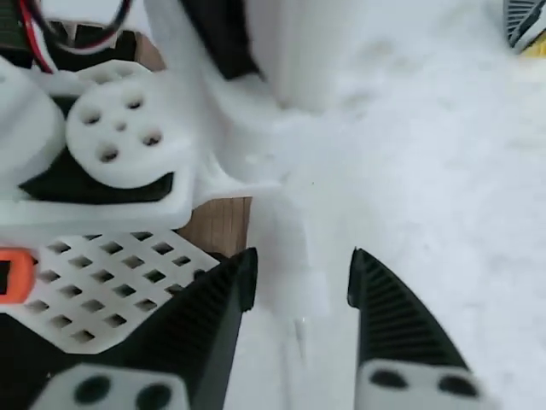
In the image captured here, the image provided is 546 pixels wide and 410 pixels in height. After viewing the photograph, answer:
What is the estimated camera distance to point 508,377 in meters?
0.176

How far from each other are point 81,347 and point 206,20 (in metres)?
0.124

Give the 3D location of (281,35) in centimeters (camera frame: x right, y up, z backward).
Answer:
(0.0, 3.4, -7.7)

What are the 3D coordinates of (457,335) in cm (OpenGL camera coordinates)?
(8.2, -6.1, -18.0)

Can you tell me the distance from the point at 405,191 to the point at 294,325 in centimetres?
8.7

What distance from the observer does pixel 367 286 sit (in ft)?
0.371

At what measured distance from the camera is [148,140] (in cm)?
10.7

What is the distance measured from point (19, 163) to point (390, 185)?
15.7 cm

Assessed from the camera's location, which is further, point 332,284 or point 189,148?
point 332,284

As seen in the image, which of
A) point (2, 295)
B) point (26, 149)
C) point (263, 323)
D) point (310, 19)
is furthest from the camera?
point (263, 323)

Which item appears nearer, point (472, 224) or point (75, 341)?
point (75, 341)

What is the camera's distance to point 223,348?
0.103 metres

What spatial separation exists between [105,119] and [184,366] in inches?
2.63

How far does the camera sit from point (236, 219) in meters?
0.189

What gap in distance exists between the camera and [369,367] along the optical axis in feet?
0.259

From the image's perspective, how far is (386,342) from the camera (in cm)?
9.0

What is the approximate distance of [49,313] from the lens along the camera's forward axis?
5.67 inches

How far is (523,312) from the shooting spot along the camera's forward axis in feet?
0.605

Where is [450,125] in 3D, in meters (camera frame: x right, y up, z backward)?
(0.091, 0.043, -0.207)

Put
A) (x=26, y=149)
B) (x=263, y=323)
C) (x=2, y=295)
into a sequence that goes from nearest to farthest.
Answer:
(x=26, y=149), (x=2, y=295), (x=263, y=323)

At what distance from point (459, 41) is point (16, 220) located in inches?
9.31

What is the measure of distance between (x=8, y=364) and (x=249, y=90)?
0.138 metres

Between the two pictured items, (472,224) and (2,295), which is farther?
(472,224)
